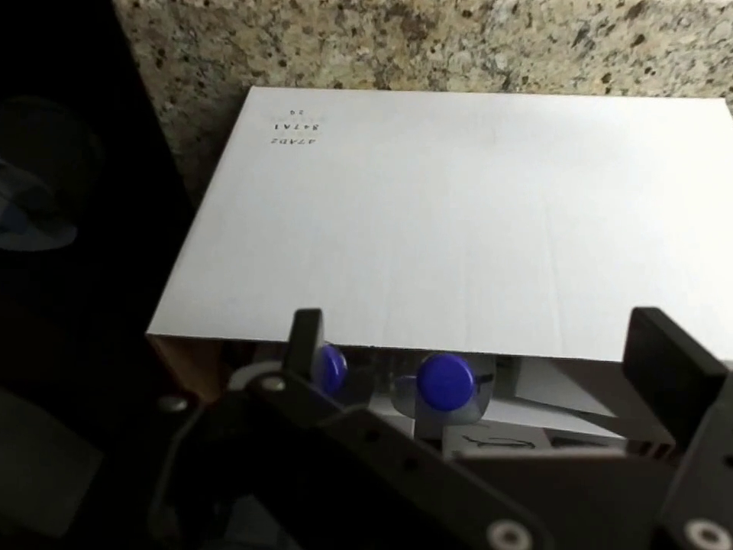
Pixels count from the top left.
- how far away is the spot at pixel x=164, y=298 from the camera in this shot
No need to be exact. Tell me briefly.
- 13 inches.
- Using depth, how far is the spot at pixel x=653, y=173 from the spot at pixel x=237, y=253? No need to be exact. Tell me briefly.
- Around 11 inches.
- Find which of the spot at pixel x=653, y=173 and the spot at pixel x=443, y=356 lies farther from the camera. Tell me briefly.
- The spot at pixel x=653, y=173 sits farther back.
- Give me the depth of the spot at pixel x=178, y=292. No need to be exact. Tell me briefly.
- I'd say 13 inches.
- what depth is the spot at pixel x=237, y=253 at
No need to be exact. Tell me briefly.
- 14 inches or so.
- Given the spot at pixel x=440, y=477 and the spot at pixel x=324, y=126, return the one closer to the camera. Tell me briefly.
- Closer: the spot at pixel x=440, y=477
